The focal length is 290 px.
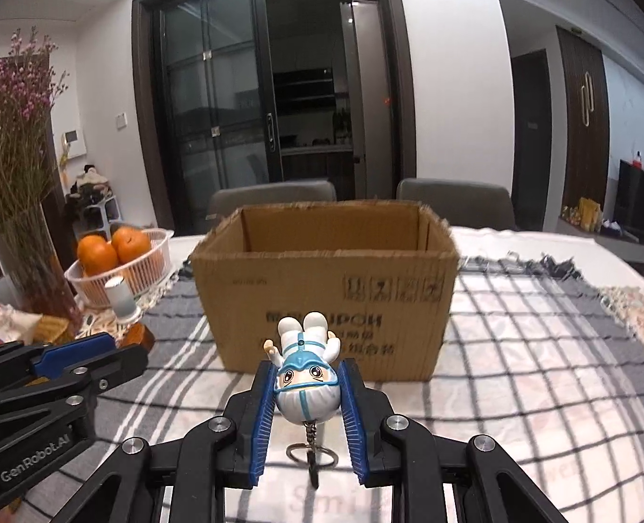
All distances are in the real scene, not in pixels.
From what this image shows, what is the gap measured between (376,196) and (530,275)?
4.393 feet

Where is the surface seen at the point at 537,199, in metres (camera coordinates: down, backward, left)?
(-0.744, -2.495, -2.339)

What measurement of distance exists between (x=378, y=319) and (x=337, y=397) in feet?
0.49

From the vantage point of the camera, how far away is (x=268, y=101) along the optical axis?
4.610ft

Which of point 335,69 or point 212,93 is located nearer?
point 212,93

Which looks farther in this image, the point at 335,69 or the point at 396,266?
the point at 335,69

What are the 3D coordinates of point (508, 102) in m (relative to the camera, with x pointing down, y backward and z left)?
(-0.894, -1.178, -1.017)

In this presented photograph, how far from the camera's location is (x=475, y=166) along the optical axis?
1369 mm

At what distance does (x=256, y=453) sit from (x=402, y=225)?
0.32 meters

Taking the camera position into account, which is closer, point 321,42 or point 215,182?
point 215,182

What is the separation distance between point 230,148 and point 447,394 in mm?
1656

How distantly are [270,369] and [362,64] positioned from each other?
5.845ft

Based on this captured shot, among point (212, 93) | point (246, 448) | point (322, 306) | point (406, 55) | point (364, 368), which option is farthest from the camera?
point (212, 93)

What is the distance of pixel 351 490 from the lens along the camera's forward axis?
7.00 inches

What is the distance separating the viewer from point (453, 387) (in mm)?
266

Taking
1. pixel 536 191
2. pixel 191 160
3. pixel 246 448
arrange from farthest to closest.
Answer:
pixel 536 191
pixel 191 160
pixel 246 448

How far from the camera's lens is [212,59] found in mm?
1311

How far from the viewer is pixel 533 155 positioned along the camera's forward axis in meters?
2.46

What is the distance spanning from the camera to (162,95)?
4.604 feet

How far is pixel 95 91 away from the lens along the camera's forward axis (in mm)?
1259

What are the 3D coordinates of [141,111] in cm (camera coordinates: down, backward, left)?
(-94.6, -135.0, 105.9)

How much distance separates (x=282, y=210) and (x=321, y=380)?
0.29 m

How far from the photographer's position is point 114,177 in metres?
1.54
